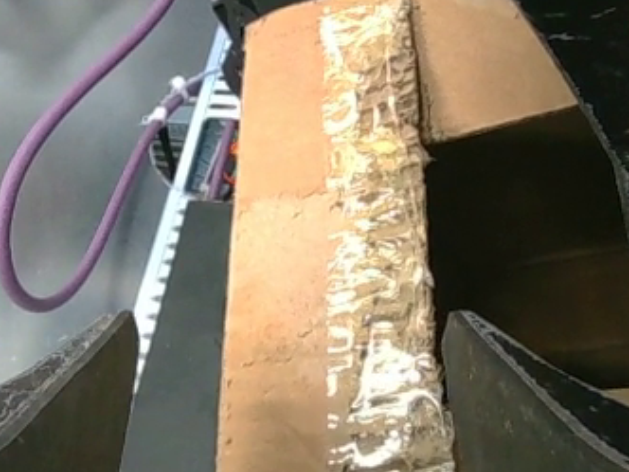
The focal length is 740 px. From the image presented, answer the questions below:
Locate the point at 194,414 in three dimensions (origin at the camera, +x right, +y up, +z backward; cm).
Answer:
(-5.9, -8.7, -36.4)

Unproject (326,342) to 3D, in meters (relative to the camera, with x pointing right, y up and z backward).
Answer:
(0.002, -0.022, -0.153)

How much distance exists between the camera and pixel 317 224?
0.549 ft

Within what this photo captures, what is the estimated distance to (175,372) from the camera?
14.73 inches

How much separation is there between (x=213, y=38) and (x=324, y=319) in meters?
0.35

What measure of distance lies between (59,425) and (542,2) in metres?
0.08

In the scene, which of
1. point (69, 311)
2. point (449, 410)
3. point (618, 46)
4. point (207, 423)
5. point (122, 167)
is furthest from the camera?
point (122, 167)

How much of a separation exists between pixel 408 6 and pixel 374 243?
68 mm

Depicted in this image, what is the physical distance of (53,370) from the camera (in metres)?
0.11

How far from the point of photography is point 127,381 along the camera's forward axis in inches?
5.38

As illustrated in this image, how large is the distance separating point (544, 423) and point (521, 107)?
0.09 meters

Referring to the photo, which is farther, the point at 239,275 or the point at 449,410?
the point at 239,275

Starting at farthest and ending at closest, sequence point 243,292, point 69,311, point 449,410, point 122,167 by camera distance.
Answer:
1. point 122,167
2. point 69,311
3. point 243,292
4. point 449,410

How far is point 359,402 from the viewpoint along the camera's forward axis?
14.5cm

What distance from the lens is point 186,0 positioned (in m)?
0.48

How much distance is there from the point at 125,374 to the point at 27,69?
392 mm

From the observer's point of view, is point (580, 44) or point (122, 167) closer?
point (580, 44)

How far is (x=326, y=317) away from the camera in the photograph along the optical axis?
15.6 centimetres

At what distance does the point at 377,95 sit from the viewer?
0.582ft

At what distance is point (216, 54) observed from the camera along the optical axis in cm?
46.1

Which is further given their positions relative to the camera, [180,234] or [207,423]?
[180,234]

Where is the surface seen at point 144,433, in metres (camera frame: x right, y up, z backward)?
(-0.083, -0.096, -0.363)

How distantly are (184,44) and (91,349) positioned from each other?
38.2cm
